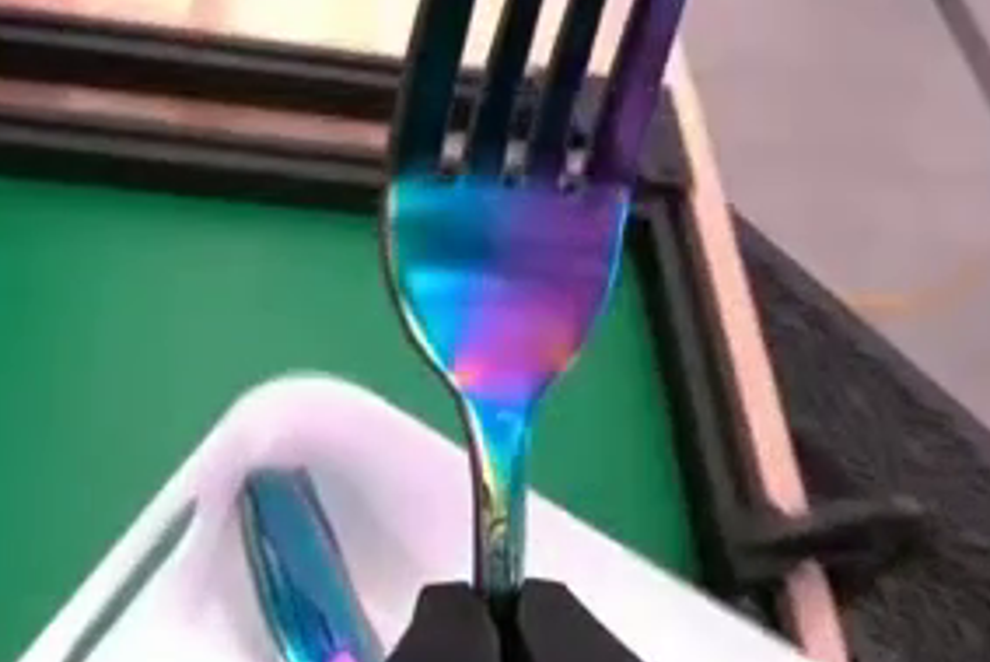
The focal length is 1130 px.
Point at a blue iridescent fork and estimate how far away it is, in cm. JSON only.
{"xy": [501, 225], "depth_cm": 11.8}
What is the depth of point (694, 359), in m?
0.405
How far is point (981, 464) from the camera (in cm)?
78.0
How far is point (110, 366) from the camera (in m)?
0.377
